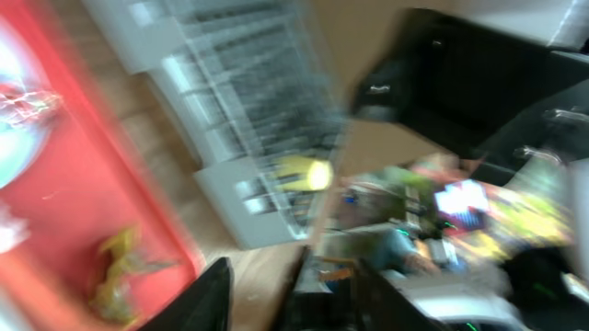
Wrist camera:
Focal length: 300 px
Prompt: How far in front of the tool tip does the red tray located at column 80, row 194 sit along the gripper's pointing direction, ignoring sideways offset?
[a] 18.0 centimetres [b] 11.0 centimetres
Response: [a] 18.0 centimetres

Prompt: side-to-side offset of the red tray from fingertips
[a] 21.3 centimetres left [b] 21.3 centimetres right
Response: [a] 21.3 centimetres left

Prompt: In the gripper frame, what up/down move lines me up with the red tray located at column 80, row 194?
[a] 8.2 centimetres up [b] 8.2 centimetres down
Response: [b] 8.2 centimetres down

